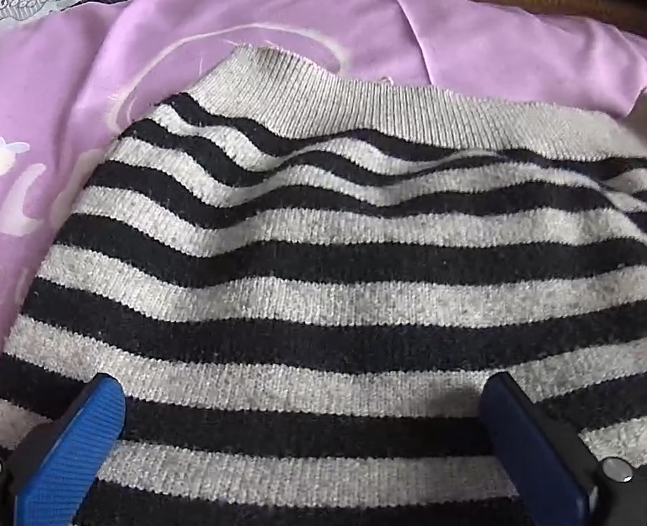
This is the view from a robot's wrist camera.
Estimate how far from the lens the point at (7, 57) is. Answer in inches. It's about 11 inches away.
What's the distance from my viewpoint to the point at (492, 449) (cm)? 10 centimetres from the camera.
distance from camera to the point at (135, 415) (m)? Around 0.11 metres.
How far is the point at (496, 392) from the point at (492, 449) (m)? Roughly 0.02 metres.
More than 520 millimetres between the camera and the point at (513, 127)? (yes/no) no
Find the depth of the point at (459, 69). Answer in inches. I'd estimate 10 inches.
